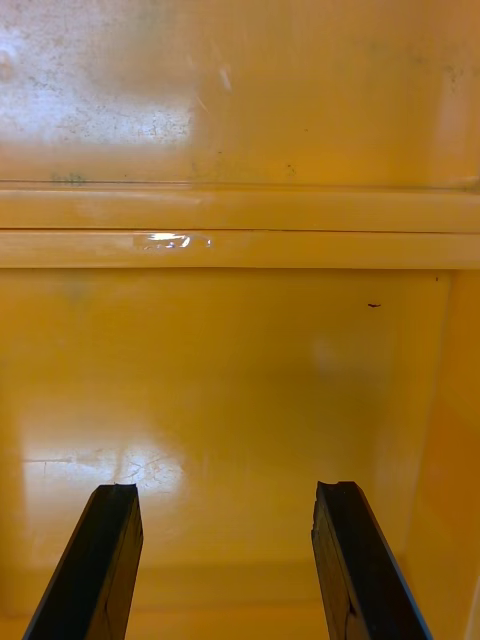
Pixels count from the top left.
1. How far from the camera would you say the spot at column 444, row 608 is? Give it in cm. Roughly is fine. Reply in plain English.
From where the picture was taken, the spot at column 444, row 608 is about 27 centimeters away.
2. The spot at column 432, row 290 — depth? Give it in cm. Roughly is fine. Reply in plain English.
Along the camera's viewing axis, the spot at column 432, row 290 is 24 centimeters out.
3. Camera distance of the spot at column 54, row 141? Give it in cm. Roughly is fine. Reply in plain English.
The range from the camera to the spot at column 54, row 141 is 20 centimeters.
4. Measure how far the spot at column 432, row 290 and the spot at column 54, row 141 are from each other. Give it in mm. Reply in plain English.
The distance separating the spot at column 432, row 290 and the spot at column 54, row 141 is roughly 231 millimeters.
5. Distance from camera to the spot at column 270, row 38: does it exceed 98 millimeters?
yes
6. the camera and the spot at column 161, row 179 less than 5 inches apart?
no
